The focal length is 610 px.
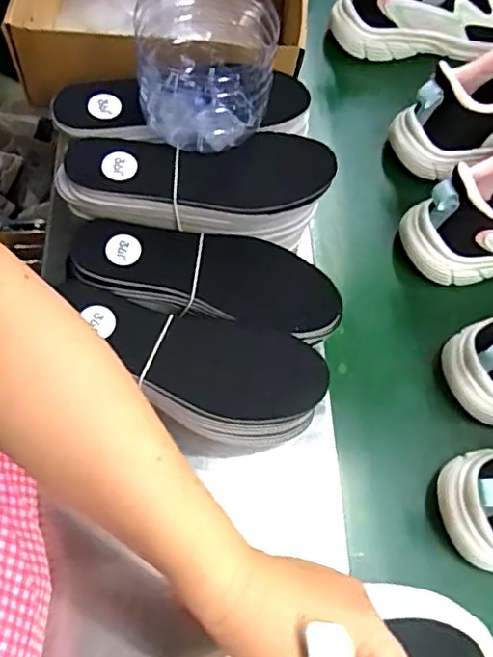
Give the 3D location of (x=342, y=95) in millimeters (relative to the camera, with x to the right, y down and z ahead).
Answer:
(112, -282, 719)

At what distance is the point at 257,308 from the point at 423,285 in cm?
20.0

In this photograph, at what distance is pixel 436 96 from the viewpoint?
55.3 centimetres

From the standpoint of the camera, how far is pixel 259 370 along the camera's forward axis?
0.441 metres

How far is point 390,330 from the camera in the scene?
55.5cm

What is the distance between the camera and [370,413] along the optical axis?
0.528 meters

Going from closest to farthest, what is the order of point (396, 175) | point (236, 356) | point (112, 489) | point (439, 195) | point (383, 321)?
1. point (112, 489)
2. point (236, 356)
3. point (439, 195)
4. point (383, 321)
5. point (396, 175)

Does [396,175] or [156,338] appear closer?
[156,338]

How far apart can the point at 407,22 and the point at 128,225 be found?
41.3 centimetres

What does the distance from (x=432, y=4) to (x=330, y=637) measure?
632 millimetres

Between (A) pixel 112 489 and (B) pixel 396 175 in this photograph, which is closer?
(A) pixel 112 489

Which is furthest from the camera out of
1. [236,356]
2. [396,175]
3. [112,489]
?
[396,175]

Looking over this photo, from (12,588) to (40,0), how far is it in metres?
0.534

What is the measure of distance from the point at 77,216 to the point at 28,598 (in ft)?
0.933

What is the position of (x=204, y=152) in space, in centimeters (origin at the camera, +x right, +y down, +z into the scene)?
(-3.5, -14.3, 47.9)

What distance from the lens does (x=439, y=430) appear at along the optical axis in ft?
1.704

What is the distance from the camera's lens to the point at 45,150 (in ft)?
3.906

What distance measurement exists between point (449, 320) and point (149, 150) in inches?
11.84

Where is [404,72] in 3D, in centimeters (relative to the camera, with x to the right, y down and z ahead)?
(18.4, -30.5, 71.1)

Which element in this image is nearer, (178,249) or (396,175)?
(178,249)

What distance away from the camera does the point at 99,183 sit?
460mm

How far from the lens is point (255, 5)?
2.062ft

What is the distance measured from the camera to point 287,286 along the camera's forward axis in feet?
1.563
